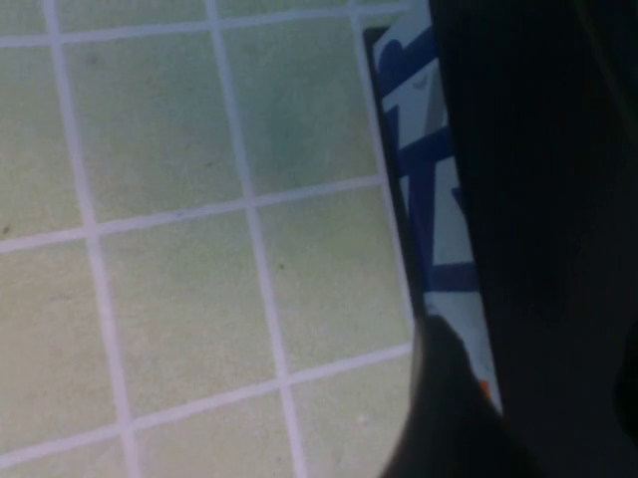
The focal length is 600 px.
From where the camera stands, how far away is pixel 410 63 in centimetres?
15.9

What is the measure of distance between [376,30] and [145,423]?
0.127 meters

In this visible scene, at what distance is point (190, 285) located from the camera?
156 millimetres

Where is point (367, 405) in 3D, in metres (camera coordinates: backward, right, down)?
(-0.168, 0.014, 0.043)

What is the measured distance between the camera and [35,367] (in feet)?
0.472

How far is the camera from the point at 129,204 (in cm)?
15.4

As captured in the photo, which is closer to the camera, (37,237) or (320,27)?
(37,237)

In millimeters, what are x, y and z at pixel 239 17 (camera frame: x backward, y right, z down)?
(-167, -21, -64)

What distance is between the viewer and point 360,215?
0.172m

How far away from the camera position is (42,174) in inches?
5.84

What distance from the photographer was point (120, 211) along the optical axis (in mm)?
153

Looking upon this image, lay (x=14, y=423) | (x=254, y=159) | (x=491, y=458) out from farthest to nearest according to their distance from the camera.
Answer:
1. (x=254, y=159)
2. (x=14, y=423)
3. (x=491, y=458)

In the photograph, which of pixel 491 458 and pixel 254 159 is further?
pixel 254 159

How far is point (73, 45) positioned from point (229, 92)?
1.58 inches

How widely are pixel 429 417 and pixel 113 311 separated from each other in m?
0.100

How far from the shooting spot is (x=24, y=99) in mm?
149

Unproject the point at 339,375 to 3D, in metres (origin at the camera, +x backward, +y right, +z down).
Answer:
(-0.166, 0.006, 0.034)

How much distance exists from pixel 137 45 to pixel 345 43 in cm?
5.8

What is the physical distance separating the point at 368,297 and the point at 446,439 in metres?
0.104

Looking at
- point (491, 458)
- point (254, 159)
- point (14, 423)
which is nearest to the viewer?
point (491, 458)

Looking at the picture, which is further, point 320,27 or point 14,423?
point 320,27

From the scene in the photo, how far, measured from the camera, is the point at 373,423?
0.168m
